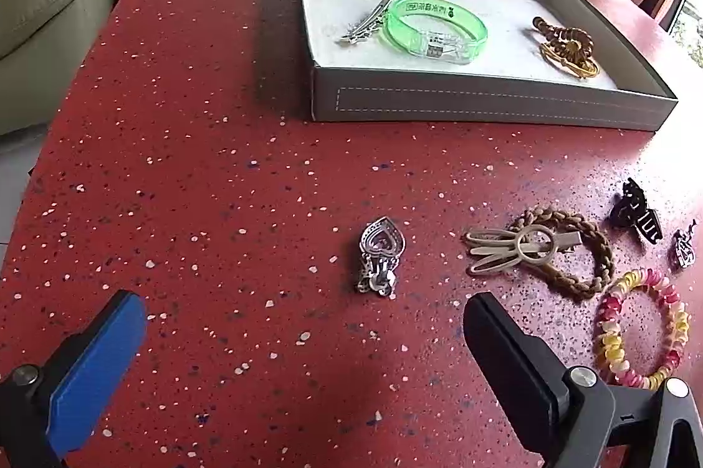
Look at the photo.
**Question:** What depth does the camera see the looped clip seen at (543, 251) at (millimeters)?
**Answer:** I'd say 145 mm.

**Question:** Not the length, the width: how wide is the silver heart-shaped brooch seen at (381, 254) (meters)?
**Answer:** Close to 0.017 m.

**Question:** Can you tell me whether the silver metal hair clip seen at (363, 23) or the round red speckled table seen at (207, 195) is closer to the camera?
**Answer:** The round red speckled table is the nearer one.

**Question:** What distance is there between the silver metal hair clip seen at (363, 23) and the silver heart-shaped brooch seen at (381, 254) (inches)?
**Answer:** My estimate is 6.8 in.

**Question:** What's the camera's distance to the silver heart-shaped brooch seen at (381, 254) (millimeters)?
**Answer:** The camera is 150 mm from the silver heart-shaped brooch seen at (381, 254).

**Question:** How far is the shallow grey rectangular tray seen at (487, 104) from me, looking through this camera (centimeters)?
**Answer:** The depth is 19.4 cm.

